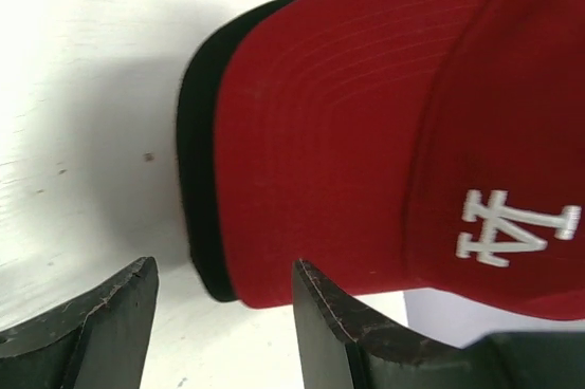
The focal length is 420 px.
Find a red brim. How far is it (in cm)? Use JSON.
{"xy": [325, 86], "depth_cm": 16.1}
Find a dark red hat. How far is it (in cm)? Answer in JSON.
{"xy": [400, 123], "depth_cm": 16.3}
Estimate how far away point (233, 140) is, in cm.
16.4
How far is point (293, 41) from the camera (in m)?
0.160
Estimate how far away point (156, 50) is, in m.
0.254
